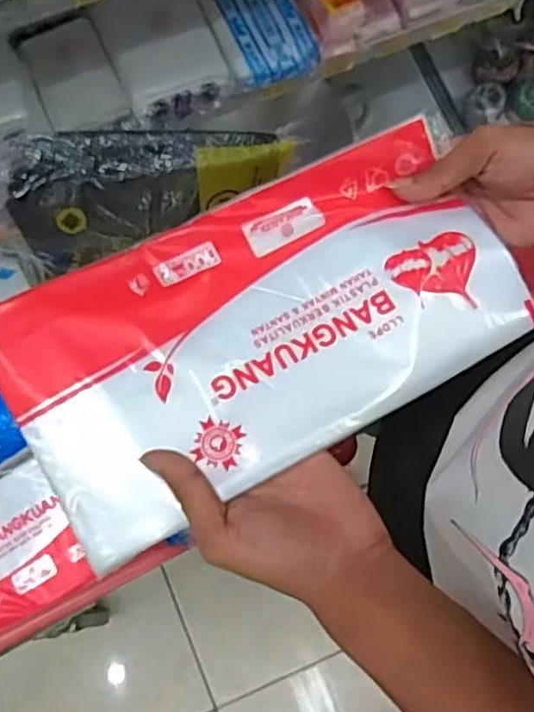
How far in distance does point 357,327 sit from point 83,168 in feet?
0.882

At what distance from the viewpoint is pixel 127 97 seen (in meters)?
0.934

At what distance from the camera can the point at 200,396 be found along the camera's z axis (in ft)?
1.230

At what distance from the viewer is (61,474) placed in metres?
0.363

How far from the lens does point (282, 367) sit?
0.385 metres

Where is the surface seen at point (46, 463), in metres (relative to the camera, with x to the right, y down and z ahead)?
(-0.118, 0.058, 0.365)

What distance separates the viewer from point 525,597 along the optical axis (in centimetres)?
31.0

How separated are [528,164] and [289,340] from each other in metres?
0.175

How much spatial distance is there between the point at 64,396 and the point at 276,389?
11.6cm

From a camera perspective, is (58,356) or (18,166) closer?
(58,356)

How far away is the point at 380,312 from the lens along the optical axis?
39.5 cm

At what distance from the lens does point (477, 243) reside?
1.370 ft

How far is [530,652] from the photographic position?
294 mm

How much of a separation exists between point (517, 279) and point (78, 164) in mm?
335

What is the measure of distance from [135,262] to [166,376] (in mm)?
73

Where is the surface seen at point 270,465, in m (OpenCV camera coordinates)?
(0.002, 0.060, 0.363)

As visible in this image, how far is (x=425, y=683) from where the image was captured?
316mm

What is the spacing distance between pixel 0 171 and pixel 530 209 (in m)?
0.694

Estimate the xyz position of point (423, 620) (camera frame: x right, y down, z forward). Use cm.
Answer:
(7.6, 12.9, 32.4)
